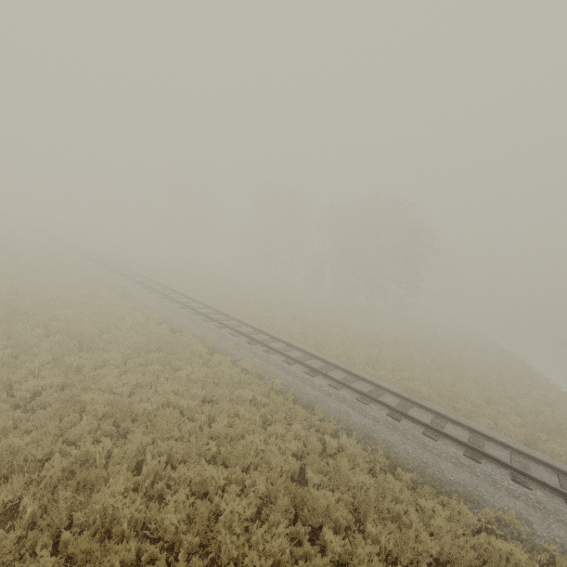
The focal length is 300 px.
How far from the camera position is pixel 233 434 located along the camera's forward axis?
25.1ft

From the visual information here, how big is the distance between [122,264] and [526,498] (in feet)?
112

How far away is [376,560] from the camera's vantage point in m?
5.20

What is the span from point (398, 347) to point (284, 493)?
57.6 feet

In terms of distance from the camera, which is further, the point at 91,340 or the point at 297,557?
the point at 91,340

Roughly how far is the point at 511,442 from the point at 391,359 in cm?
783

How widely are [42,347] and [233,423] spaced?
7.19 metres

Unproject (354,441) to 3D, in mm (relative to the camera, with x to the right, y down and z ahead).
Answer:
(2094, 4671, 8676)

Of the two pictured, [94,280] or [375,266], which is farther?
[375,266]

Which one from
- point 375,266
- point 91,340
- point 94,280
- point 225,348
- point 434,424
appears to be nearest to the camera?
point 434,424

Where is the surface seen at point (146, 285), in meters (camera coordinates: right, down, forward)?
(-9.96, 0.15, 21.76)

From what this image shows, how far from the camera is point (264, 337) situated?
53.9 feet

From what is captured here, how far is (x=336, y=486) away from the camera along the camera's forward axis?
7363 mm

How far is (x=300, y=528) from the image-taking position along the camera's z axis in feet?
19.2

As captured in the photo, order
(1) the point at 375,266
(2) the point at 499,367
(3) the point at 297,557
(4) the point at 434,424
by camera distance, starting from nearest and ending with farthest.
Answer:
(3) the point at 297,557, (4) the point at 434,424, (2) the point at 499,367, (1) the point at 375,266

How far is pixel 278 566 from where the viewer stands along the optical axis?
515 cm

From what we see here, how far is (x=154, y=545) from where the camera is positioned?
494cm

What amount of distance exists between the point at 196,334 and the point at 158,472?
880 centimetres

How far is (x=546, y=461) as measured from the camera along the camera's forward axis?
9273mm

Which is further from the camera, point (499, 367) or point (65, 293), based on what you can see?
point (499, 367)
